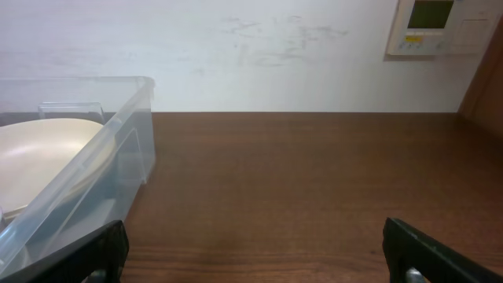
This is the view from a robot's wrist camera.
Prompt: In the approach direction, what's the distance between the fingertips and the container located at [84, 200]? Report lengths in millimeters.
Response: About 110 mm.

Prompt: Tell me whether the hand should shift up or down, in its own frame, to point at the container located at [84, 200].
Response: Down.

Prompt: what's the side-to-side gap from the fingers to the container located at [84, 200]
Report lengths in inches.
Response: Left 5.8 in.

